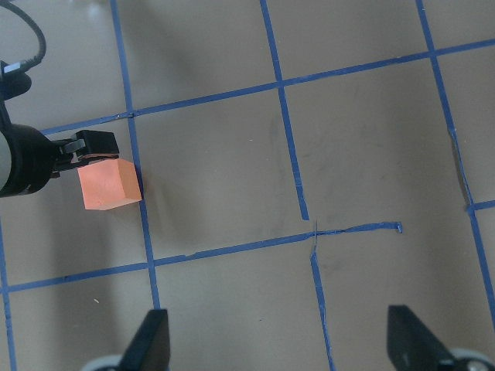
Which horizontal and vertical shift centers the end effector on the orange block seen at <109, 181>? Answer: Left 20.7 centimeters; up 3.0 centimeters
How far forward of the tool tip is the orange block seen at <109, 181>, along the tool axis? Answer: Around 33.5 centimeters
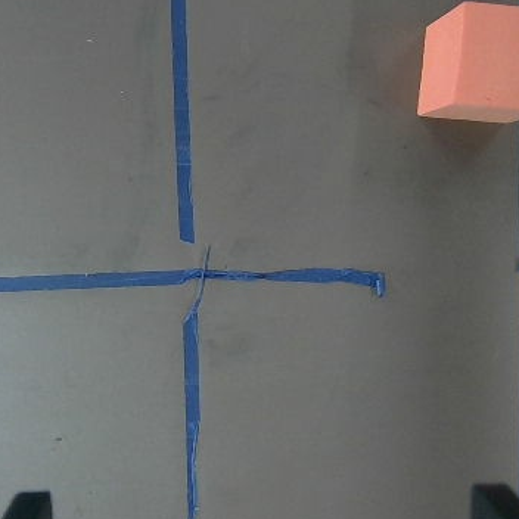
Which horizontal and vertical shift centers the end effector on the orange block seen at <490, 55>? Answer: Right 15.0 centimeters; up 15.0 centimeters
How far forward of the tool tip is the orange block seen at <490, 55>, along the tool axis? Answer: Around 25.5 centimeters
